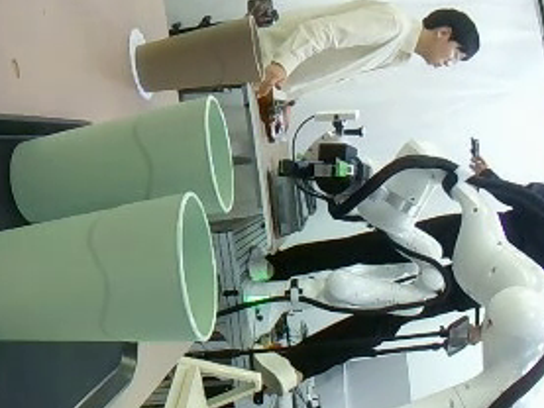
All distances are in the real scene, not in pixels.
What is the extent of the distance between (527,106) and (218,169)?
4074mm

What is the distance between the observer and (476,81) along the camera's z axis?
409.9 cm

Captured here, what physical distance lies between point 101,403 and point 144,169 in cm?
27.8

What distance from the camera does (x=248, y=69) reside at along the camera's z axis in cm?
91.1

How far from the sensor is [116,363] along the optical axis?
697 millimetres

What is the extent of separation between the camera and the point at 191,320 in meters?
0.369

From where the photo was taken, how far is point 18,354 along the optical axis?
1.614 feet

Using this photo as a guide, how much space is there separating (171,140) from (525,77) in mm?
4141

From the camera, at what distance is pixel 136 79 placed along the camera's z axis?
0.992 metres

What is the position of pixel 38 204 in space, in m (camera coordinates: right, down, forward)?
(-0.164, -0.001, 0.484)

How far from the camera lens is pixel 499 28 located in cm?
415.0

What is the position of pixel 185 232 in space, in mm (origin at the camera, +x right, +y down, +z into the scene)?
(-51, 17, 419)

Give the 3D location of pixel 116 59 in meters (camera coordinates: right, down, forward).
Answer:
(-0.194, -0.188, 0.890)

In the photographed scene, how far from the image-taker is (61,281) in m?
0.366

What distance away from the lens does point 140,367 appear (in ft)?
2.538
